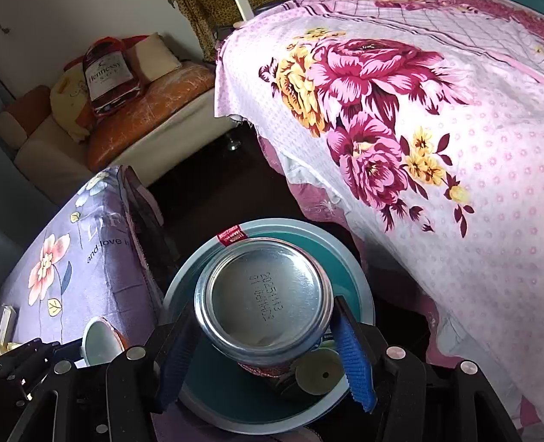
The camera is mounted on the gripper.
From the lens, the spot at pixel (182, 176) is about one thousand two hundred sixty-six millimetres away.
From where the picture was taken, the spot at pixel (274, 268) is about one hundred nine millimetres away.
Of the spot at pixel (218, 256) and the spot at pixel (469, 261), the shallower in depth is the spot at pixel (218, 256).
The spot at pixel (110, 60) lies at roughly nine hundred thirty-eight millimetres from the camera.
